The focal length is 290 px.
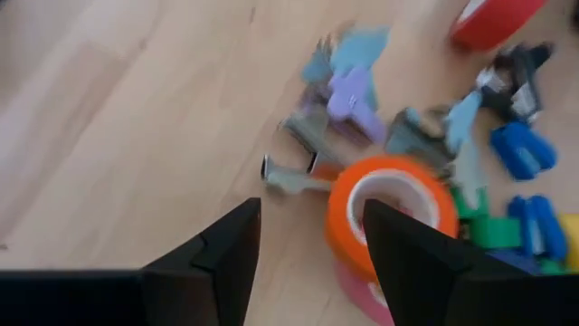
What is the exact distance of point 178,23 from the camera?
194 millimetres

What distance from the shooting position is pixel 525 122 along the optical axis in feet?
0.645

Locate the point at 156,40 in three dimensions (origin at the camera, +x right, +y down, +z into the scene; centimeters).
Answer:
(-8.6, -8.0, 19.0)

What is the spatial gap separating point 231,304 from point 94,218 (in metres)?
0.134

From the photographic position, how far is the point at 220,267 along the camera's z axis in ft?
0.202

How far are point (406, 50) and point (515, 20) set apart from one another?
0.204 feet

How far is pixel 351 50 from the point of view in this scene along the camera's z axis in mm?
157

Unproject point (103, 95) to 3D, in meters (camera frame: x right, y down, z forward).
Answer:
(-0.113, -0.041, 0.179)

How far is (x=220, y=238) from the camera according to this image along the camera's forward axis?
0.235ft

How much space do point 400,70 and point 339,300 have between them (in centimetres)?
15.8

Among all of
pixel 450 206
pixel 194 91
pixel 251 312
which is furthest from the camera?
pixel 194 91

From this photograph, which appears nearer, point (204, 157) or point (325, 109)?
point (325, 109)

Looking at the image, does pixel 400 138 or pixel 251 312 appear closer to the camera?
pixel 251 312

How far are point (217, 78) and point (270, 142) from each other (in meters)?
0.054

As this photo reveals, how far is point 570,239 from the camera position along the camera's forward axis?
180 millimetres

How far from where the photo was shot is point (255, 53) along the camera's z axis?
19.6 cm

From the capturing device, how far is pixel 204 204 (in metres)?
0.173

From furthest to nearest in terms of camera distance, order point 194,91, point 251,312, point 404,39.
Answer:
point 404,39 → point 194,91 → point 251,312

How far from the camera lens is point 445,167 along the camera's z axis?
166 millimetres

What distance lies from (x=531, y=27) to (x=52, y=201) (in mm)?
352

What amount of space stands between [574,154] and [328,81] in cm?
19.4

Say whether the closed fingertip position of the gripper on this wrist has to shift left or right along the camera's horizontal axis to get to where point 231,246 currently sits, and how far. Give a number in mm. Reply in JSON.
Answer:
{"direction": "left", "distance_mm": 24}

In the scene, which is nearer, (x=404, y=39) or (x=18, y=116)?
(x=18, y=116)

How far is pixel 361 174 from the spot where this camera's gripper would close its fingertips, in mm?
49

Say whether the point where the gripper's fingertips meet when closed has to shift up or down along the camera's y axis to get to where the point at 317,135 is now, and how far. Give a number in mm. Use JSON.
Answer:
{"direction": "up", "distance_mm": 34}

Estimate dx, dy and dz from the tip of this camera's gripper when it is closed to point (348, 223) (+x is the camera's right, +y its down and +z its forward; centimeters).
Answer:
(1.8, 1.0, 2.8)

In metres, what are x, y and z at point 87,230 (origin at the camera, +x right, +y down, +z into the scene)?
(-0.112, 0.038, 0.163)
